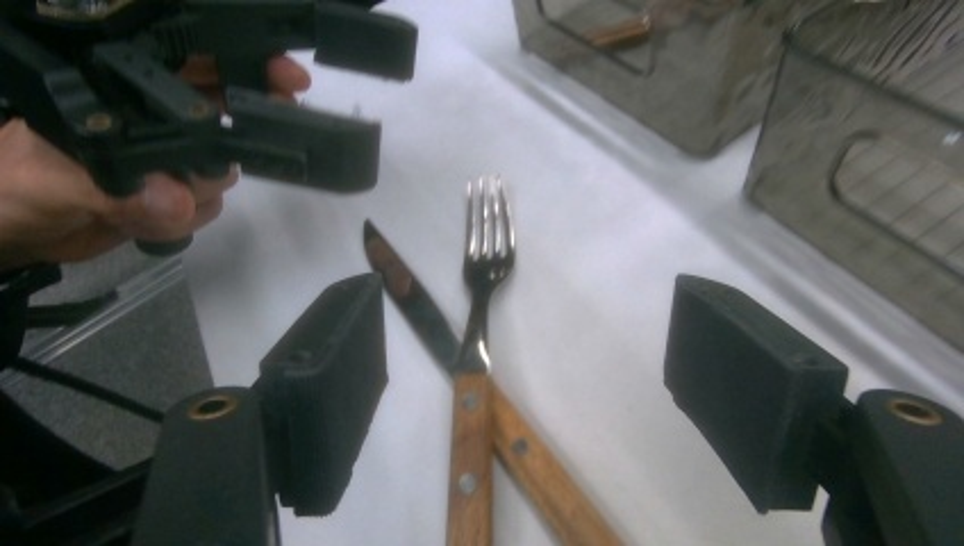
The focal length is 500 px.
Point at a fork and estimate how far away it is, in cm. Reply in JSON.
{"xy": [489, 235], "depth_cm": 23.6}
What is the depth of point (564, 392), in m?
0.189
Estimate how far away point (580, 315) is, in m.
0.204
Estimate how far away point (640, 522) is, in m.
0.160
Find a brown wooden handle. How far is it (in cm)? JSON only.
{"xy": [469, 465], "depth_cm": 16.4}
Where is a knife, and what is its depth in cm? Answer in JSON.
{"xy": [526, 458], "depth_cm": 16.8}
